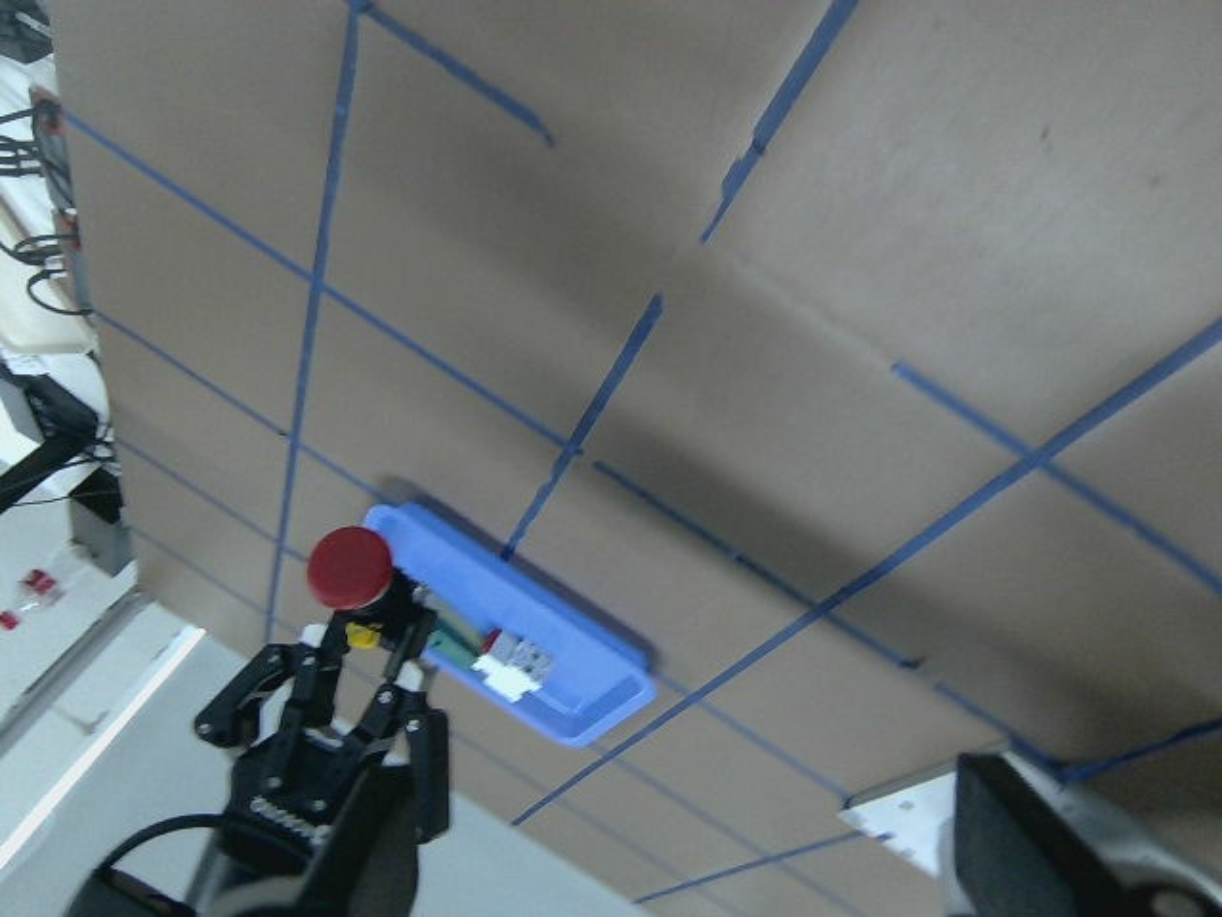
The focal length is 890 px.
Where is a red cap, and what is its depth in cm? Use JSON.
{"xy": [350, 572], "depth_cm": 47.8}
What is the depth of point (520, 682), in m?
0.963
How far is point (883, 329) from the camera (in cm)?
51.1
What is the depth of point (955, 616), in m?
0.649
